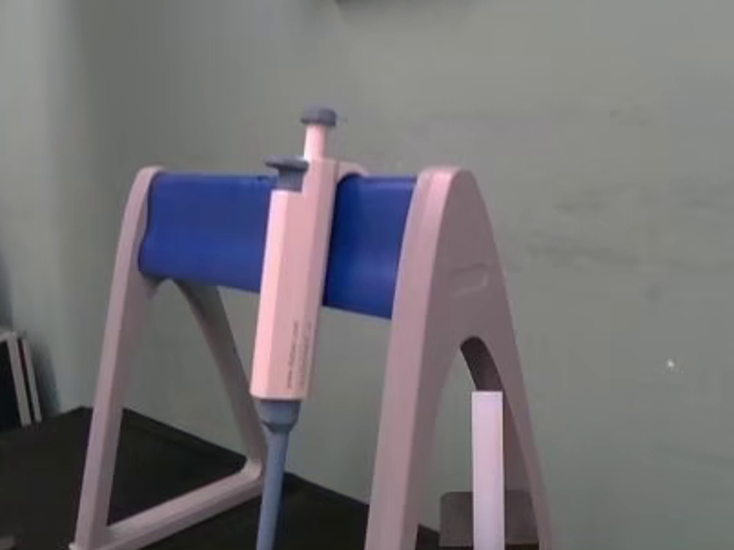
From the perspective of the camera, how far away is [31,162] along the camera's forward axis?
1.470m

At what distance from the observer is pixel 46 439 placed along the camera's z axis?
0.758 metres

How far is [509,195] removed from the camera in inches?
28.99

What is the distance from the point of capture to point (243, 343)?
3.518 ft

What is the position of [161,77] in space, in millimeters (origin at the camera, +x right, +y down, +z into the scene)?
(-312, -303, 1124)

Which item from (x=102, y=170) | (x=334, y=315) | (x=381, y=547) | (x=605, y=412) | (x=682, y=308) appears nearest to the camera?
(x=381, y=547)

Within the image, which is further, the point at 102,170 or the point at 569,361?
the point at 102,170

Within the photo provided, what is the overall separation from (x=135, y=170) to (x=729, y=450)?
98.4cm

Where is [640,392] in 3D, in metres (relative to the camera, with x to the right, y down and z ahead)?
(0.265, 0.114, 0.675)

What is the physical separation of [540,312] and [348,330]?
284 millimetres

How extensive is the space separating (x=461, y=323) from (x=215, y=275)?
0.610 ft

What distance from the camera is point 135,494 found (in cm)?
62.7

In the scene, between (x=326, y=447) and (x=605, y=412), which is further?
(x=326, y=447)

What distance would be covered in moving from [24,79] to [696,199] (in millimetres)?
1291

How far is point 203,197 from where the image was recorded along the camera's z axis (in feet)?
1.542

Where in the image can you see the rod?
(489, 498)

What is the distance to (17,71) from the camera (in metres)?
1.447

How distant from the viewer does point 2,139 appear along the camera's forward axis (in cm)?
154.0
